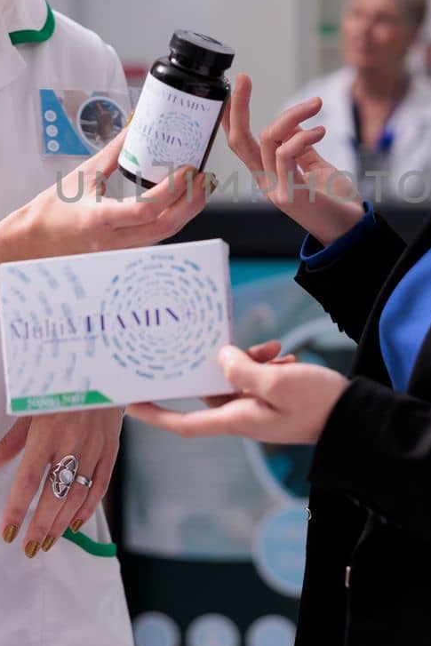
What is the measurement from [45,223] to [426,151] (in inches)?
145

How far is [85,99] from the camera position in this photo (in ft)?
4.58

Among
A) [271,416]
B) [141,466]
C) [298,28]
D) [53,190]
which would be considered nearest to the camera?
[271,416]

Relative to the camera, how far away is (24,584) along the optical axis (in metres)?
1.38

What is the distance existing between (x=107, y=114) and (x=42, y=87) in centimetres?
7

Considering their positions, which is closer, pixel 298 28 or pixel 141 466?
pixel 141 466

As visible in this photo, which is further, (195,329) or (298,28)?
(298,28)

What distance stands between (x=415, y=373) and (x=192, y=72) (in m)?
0.28

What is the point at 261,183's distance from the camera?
1.31m

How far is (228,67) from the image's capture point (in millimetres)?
1075

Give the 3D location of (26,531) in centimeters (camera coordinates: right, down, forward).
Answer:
(-18, 20, 137)

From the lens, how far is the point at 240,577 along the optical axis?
2604 millimetres

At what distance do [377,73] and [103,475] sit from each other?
11.7 ft

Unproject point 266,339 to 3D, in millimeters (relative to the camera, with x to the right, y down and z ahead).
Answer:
(92, 30, 2516)

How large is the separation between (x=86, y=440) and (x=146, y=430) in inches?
49.9

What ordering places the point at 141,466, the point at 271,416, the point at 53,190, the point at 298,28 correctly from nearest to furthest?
the point at 271,416 < the point at 53,190 < the point at 141,466 < the point at 298,28

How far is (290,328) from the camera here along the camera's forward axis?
8.25 feet

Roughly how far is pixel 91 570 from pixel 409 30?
3.57 m

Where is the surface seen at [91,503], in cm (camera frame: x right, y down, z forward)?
(-12, 17, 137)

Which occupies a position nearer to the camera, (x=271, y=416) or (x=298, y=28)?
(x=271, y=416)

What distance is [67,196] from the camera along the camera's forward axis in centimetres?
116

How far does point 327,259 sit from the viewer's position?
130 cm

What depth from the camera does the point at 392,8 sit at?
4598 millimetres
